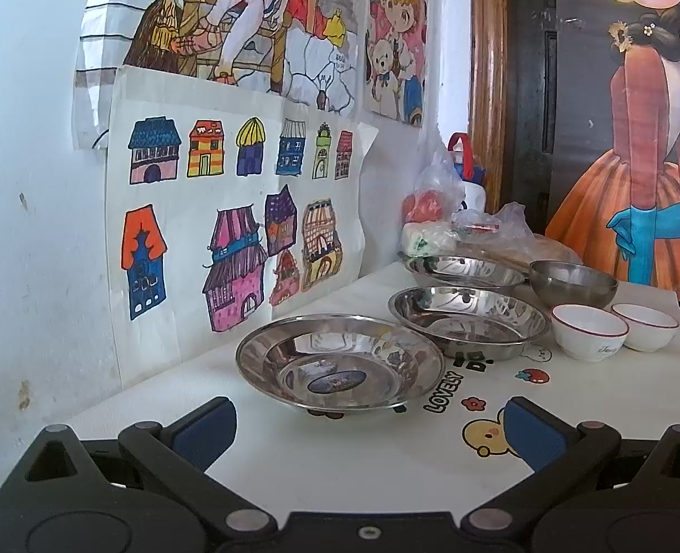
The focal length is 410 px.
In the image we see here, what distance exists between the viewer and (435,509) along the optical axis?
196 mm

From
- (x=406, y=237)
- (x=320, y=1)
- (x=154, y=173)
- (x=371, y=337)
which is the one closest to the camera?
(x=154, y=173)

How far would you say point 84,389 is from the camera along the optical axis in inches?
10.02

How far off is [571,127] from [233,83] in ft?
2.92

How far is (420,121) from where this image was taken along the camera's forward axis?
2.452 feet

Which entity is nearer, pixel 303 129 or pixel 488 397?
pixel 488 397

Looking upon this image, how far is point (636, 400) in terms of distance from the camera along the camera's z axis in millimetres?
287

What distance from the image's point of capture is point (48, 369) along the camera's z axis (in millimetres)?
228

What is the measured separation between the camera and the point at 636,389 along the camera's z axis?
0.30m

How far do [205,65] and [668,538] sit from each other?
383 mm

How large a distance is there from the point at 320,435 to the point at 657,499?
0.23 meters

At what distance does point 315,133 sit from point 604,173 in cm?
80.6

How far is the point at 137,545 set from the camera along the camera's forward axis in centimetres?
4.7

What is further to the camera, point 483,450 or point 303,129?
point 303,129

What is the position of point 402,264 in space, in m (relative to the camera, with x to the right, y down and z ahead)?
(0.103, -0.020, 0.685)

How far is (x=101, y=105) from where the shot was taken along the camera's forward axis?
233 millimetres

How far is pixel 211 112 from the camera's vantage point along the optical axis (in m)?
0.32

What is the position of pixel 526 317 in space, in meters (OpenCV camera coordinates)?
(0.198, 0.042, 0.410)

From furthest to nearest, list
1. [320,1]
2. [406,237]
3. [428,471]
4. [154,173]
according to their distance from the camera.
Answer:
[406,237]
[320,1]
[154,173]
[428,471]

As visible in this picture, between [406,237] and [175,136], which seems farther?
[406,237]

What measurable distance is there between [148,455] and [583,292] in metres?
0.51

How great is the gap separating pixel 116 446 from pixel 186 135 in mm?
279

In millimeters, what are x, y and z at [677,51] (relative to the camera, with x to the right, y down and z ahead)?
(844, -604, 675)
